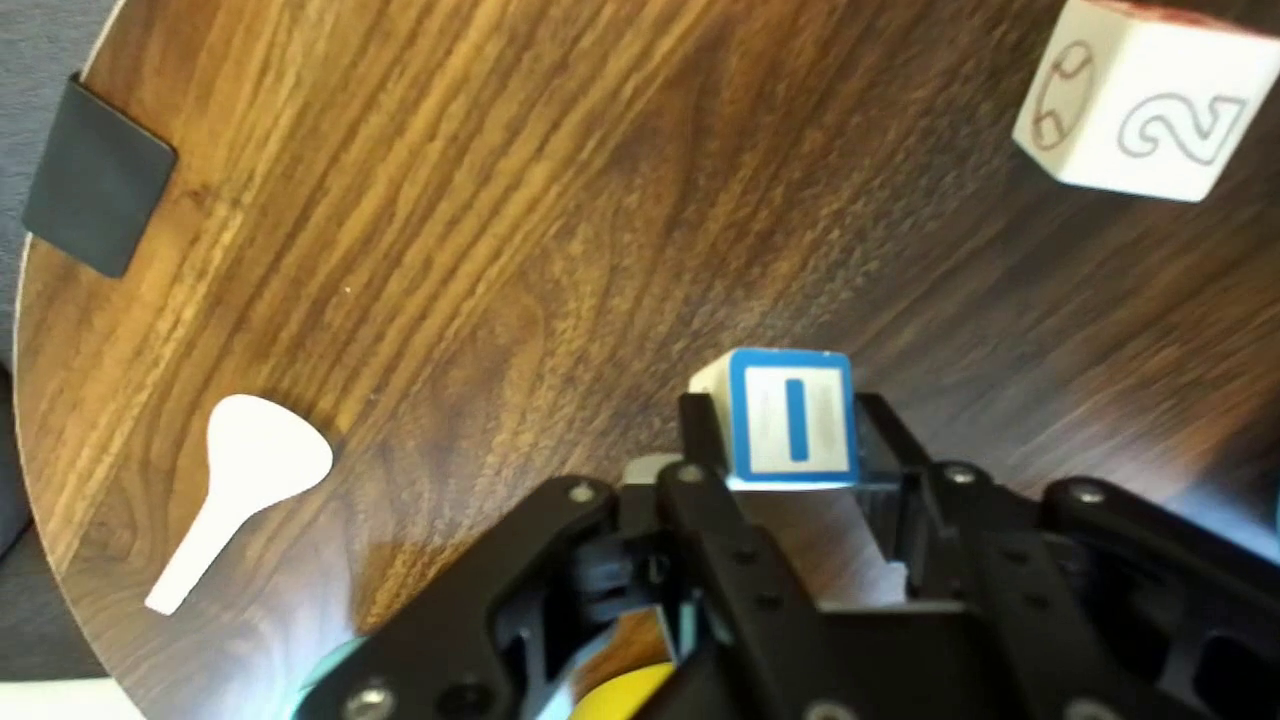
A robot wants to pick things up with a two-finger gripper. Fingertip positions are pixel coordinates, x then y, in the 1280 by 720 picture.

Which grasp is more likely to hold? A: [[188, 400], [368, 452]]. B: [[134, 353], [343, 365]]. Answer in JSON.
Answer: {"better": "A", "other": "misses"}

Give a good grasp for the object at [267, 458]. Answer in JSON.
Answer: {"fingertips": [[184, 474], [297, 519]]}

